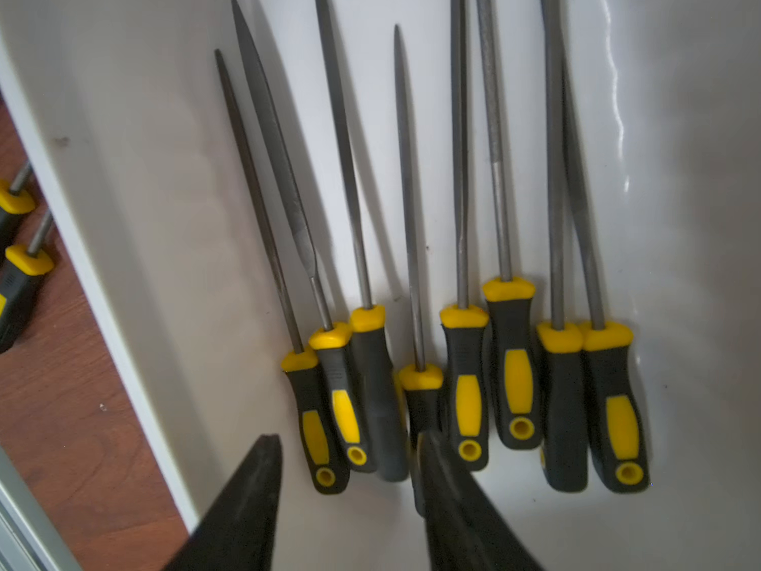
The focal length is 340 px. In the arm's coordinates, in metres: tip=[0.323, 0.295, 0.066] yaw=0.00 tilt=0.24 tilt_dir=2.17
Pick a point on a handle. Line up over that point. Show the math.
Handle: pixel (617, 440)
Spot straight below the gripper: (371, 381)
Error right in the picture ≈ 0.088 m
Error up in the picture ≈ -0.014 m
Picture right, in the arm's axes = (cos(yaw), sin(yaw)) = (cos(0.00), sin(0.00)) = (1.000, 0.000)
Picture up, in the arm's axes = (-sin(yaw), cos(yaw)) = (0.000, 1.000)
Move = error right × picture right + error up × picture up = 0.088 × (1.000, 0.000) + (-0.014) × (0.000, 1.000) = (0.088, -0.014) m
Target = tip + move = (0.323, 0.295) + (0.088, -0.014) = (0.411, 0.281) m
Distance to move = √(0.088² + (-0.014)²) = 0.089 m
Lined up before moving (within 0.02 m)? 0.089 ≥ 0.02, so no
